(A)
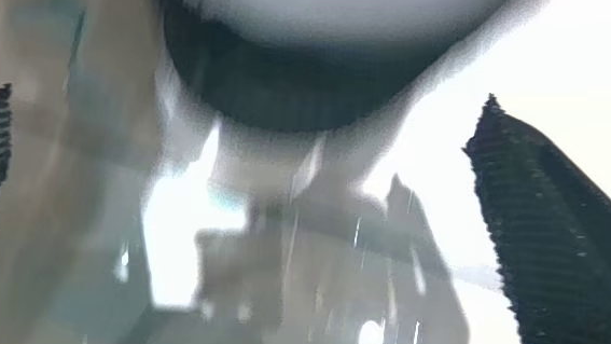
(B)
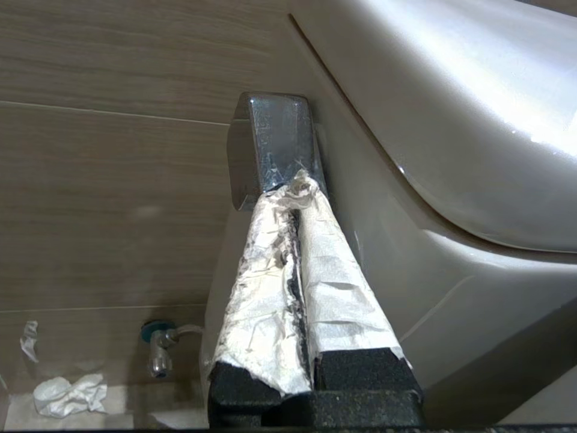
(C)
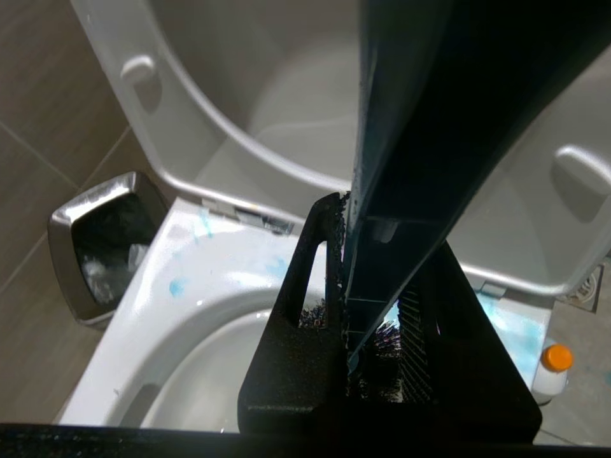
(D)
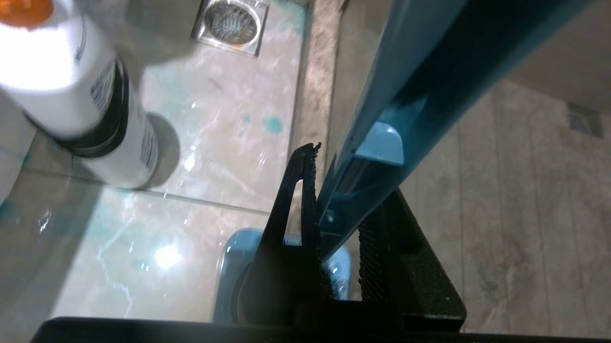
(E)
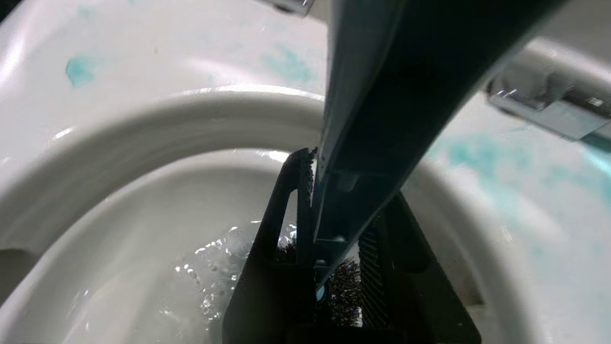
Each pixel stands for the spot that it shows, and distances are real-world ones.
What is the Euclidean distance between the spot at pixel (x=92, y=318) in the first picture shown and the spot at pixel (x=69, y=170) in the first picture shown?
A string stretched from the spot at pixel (x=92, y=318) in the first picture shown to the spot at pixel (x=69, y=170) in the first picture shown would measure 50 mm.

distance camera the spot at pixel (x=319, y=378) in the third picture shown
The distance from the camera to the spot at pixel (x=319, y=378) in the third picture shown is 74 mm.

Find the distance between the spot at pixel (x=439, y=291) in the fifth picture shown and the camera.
Seen from the camera, the spot at pixel (x=439, y=291) in the fifth picture shown lies at a depth of 77 mm.

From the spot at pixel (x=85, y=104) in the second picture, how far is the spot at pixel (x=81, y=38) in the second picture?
distance from the spot at pixel (x=85, y=104) in the second picture to the spot at pixel (x=81, y=38) in the second picture is roughly 62 mm

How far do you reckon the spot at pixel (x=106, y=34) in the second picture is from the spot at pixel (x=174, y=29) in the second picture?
A straight line from the spot at pixel (x=106, y=34) in the second picture to the spot at pixel (x=174, y=29) in the second picture would be 60 mm long.

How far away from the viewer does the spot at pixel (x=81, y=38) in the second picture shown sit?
Measured from the camera, the spot at pixel (x=81, y=38) in the second picture shown is 327 mm away.

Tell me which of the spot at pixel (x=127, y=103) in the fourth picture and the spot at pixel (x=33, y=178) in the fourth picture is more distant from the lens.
Comparing how far the spot at pixel (x=127, y=103) in the fourth picture and the spot at pixel (x=33, y=178) in the fourth picture are from the camera, the farther is the spot at pixel (x=33, y=178) in the fourth picture.

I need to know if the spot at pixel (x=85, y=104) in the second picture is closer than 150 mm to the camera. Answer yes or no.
No.

